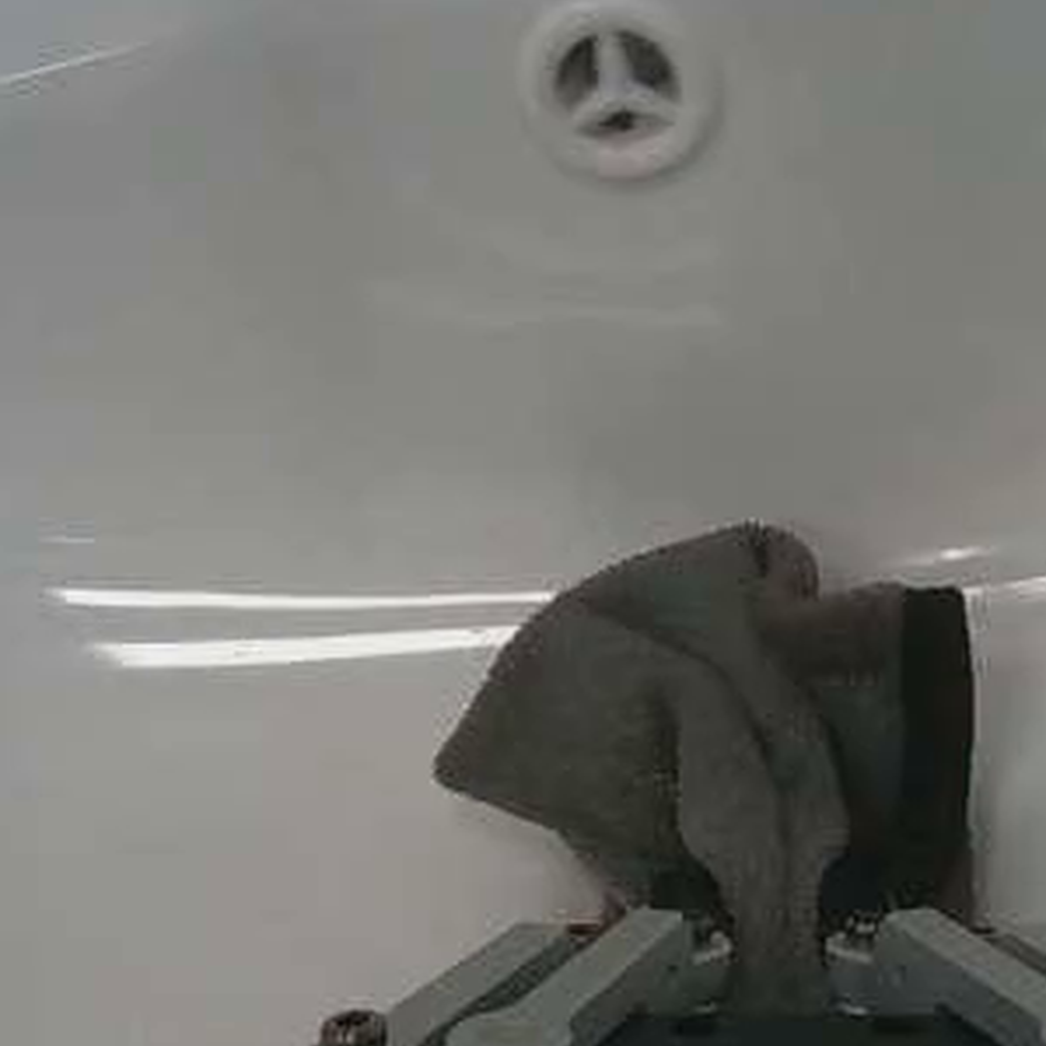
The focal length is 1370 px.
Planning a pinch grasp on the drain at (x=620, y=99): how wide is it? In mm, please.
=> 25 millimeters
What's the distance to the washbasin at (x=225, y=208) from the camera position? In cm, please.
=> 21.3 centimeters
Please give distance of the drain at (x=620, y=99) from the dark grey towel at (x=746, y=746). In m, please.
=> 0.092 meters
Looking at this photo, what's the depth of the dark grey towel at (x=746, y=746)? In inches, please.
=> 7.4 inches
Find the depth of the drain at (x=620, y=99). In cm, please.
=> 19.1 centimeters
